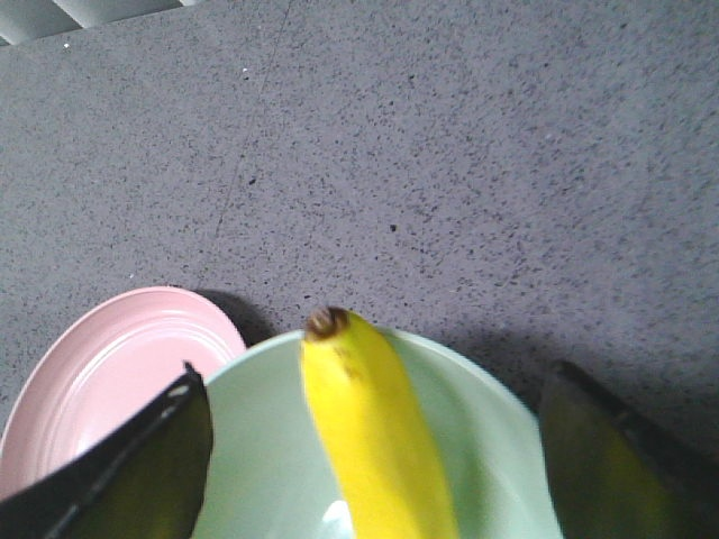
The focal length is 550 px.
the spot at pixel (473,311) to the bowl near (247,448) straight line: 14.0 cm
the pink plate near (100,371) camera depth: 39.2 cm
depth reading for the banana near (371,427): 18.3 cm
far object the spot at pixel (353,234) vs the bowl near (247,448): The spot at pixel (353,234)
